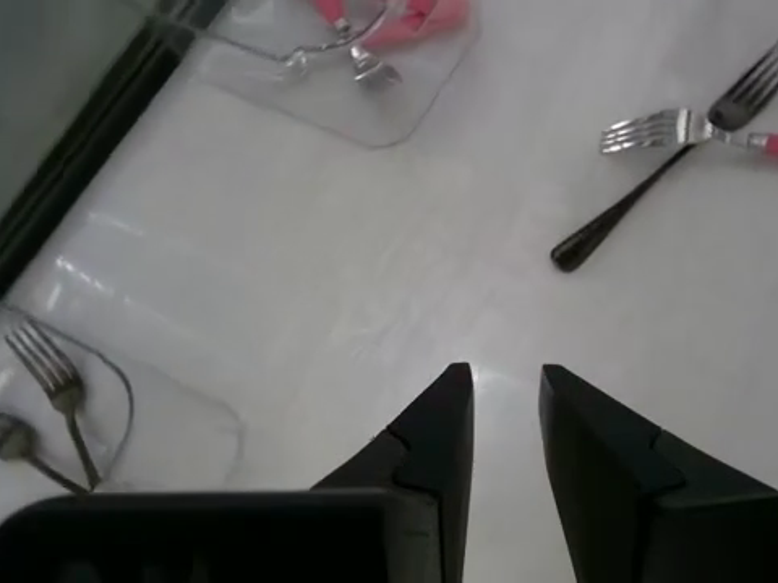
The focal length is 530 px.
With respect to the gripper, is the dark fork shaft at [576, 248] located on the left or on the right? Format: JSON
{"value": "right"}

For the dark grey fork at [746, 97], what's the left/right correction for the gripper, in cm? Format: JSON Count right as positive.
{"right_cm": 18.0}

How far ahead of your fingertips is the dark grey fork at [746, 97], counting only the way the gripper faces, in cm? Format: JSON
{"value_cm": 27.2}

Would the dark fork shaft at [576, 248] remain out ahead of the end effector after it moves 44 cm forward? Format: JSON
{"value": false}

